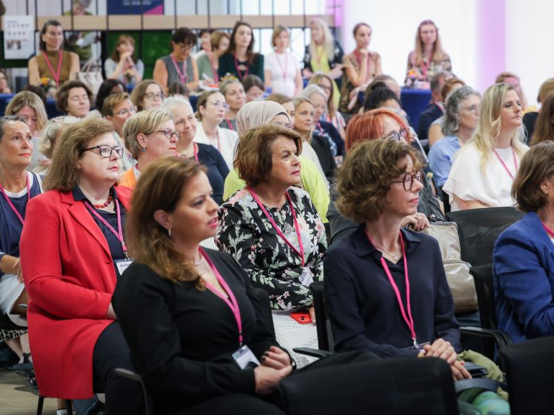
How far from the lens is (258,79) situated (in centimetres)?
805

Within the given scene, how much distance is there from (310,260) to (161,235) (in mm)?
1175

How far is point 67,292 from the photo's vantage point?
3096 mm

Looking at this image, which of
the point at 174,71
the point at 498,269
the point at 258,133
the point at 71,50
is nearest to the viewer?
the point at 498,269

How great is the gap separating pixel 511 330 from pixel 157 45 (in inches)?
362

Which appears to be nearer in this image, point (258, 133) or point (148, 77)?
point (258, 133)

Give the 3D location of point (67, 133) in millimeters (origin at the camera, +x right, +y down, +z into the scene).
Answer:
(-814, -286, 3360)

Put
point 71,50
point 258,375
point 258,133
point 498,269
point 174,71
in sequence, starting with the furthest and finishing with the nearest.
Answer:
1. point 71,50
2. point 174,71
3. point 258,133
4. point 498,269
5. point 258,375

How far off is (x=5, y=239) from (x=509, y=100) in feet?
9.38

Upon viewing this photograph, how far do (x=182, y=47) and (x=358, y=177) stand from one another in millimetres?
6306

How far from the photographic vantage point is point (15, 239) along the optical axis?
398 cm

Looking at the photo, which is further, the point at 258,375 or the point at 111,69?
the point at 111,69

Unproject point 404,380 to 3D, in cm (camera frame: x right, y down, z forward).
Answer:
(31, 42, 213)

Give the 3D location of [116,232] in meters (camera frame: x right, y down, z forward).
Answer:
(-0.61, 0.10, 3.31)

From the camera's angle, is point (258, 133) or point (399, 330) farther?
point (258, 133)

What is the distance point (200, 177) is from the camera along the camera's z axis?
2.48 meters

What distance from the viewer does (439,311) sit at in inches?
111

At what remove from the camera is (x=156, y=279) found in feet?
7.70

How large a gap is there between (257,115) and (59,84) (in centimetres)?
496

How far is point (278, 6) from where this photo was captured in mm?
13461

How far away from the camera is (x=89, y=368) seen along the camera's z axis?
303cm

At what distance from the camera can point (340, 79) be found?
10.1m

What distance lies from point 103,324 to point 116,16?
8913 millimetres
